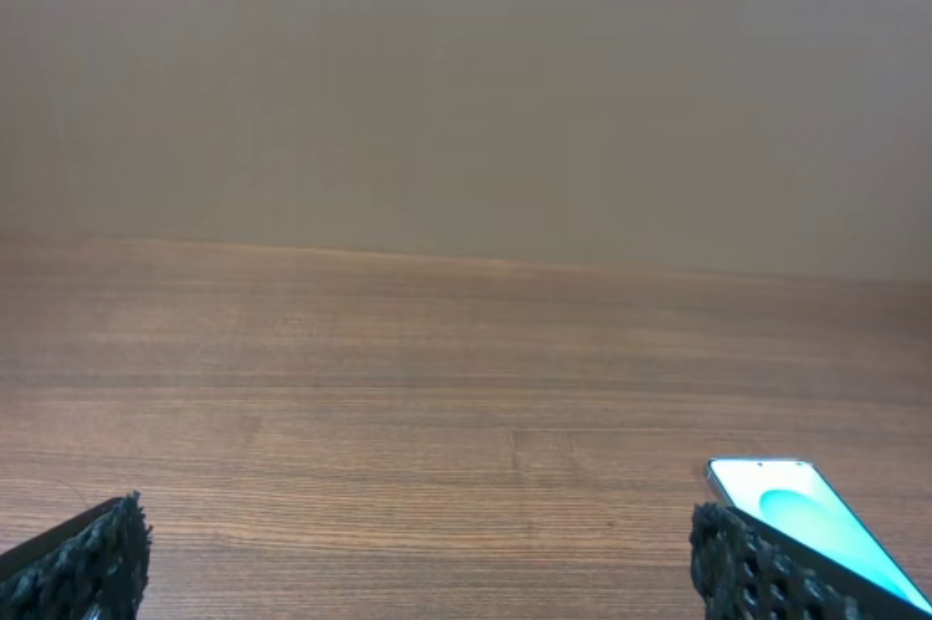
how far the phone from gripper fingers 33.2 cm
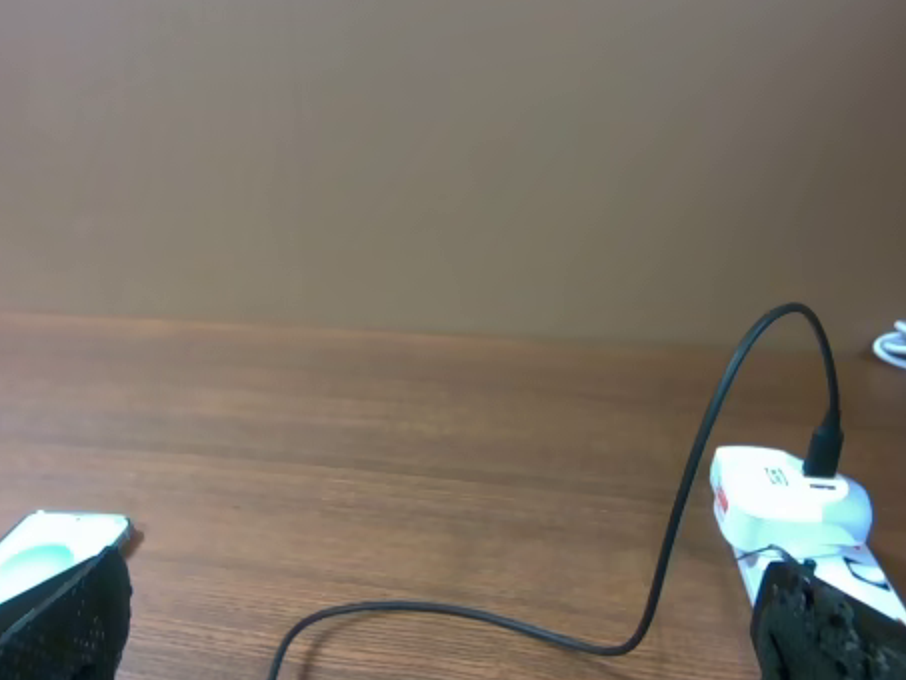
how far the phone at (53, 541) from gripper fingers 35.7 cm
